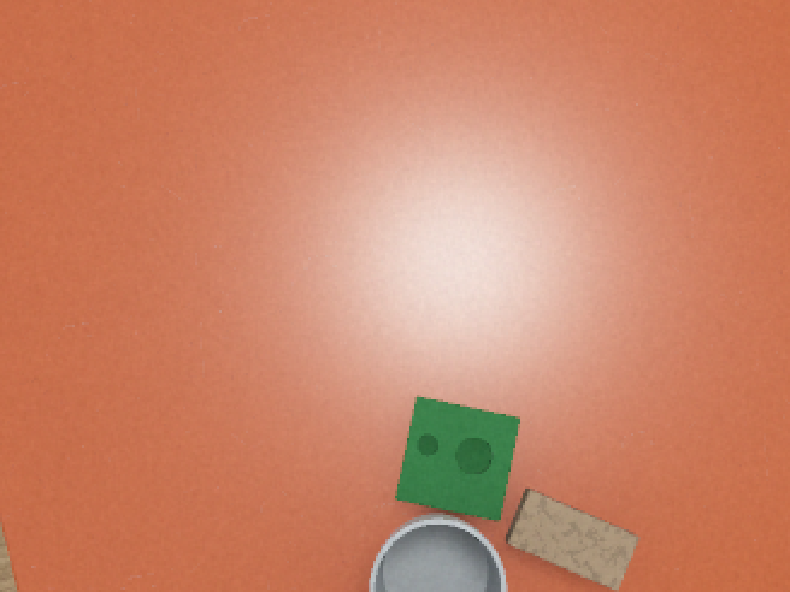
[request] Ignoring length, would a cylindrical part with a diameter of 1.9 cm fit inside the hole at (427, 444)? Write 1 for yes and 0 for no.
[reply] 0
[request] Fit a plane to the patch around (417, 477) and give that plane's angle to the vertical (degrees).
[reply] 90°
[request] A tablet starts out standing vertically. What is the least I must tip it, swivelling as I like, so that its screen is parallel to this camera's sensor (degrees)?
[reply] 86°
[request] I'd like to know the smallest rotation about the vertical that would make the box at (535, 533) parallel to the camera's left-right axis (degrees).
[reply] 23°
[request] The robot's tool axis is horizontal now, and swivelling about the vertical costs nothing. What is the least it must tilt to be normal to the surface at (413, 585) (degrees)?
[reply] 90°
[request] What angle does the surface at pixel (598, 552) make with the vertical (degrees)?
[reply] 90°
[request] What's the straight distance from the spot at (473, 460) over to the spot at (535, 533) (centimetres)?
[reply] 5.9 cm
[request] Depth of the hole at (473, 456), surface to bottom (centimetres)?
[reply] 0.9 cm
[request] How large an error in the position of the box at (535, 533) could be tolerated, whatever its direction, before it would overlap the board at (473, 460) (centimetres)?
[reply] 0.8 cm
